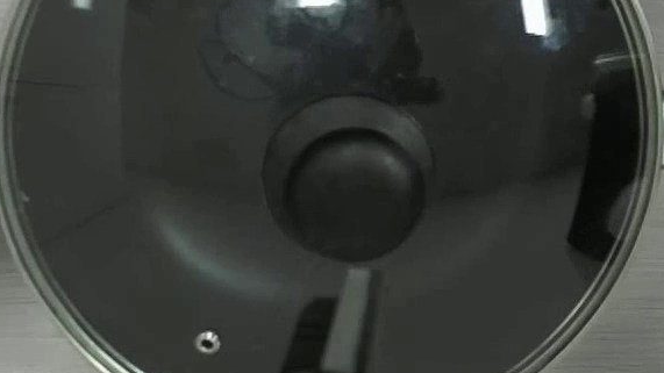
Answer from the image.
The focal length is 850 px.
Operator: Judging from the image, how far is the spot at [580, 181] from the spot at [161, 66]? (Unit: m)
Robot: 0.159 m
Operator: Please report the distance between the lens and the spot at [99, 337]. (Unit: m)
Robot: 0.341 m
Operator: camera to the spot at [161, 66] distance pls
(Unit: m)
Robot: 0.317 m
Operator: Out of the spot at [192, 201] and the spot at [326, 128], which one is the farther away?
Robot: The spot at [192, 201]
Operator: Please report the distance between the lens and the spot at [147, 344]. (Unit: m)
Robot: 0.342 m
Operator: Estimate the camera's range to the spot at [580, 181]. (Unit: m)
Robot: 0.314 m
